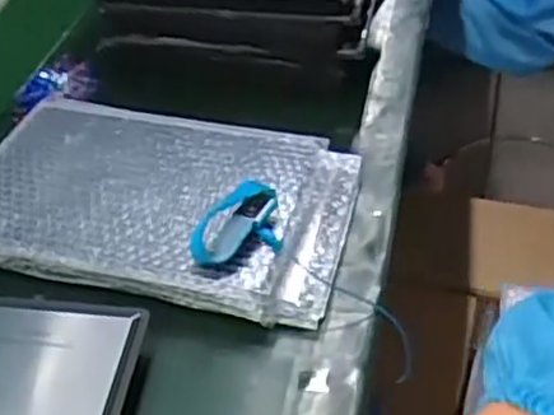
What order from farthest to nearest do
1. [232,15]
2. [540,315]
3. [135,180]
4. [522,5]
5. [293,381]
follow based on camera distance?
[522,5]
[232,15]
[135,180]
[293,381]
[540,315]

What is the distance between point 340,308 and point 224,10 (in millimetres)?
313

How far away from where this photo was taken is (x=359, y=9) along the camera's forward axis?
744 millimetres

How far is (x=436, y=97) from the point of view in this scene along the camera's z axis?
60.26 inches

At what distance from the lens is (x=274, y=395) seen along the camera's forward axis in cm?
50.4

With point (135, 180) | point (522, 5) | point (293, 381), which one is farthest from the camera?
point (522, 5)

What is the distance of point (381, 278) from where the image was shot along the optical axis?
58.5cm

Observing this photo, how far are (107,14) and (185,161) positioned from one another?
8.04 inches

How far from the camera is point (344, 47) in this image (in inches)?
28.09

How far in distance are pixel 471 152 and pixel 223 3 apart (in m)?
1.170

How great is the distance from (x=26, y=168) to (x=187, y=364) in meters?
0.211

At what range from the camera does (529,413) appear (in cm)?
37.1

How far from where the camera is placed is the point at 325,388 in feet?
1.659

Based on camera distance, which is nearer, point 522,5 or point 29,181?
point 29,181

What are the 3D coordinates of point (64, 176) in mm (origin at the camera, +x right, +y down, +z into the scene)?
(-169, -25, 618)

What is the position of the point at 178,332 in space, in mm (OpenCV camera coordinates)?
(-70, 90, 560)

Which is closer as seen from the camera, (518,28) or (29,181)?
(29,181)

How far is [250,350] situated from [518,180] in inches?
57.87

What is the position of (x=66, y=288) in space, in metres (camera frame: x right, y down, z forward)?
(-0.155, 0.060, 0.575)

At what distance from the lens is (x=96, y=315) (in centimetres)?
52.4

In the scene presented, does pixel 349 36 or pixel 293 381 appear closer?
pixel 293 381

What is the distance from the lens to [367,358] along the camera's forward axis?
1.725ft

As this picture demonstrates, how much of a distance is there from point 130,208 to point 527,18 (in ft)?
2.668
